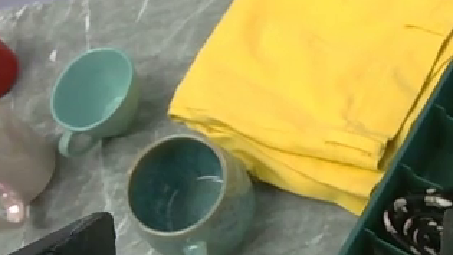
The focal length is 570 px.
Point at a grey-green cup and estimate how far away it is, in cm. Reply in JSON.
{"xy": [186, 196], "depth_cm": 53.6}
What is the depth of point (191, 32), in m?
0.643
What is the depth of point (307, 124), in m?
0.526
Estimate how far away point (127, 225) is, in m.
0.554
